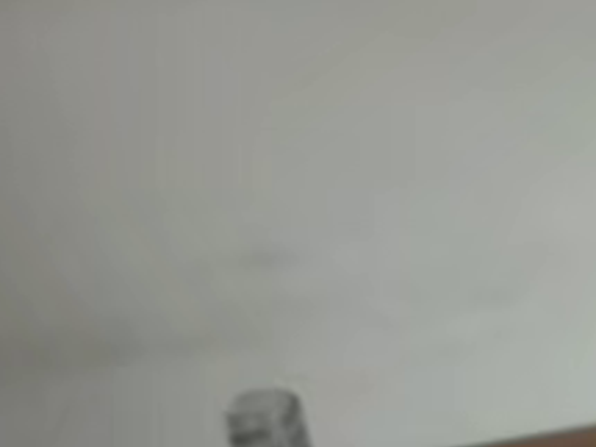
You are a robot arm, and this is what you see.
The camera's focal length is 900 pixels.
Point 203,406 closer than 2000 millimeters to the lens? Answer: Yes.
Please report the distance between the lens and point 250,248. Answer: I'd say 627 millimeters.
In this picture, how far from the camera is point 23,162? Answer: That's 620 millimeters.
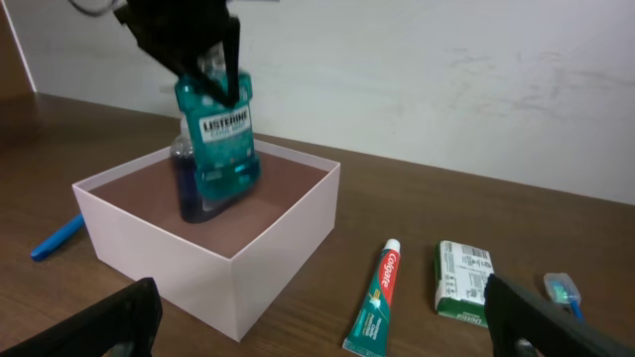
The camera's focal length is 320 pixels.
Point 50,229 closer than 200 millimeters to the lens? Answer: No.
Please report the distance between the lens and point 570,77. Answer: I'd say 476 millimeters.
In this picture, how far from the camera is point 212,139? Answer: That's 329 millimeters.
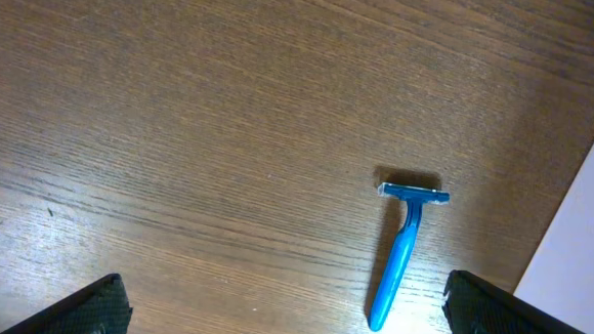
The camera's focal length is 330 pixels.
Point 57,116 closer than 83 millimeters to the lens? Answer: No.
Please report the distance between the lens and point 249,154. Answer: I'd say 208 millimeters.
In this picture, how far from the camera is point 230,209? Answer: That's 220 millimeters.
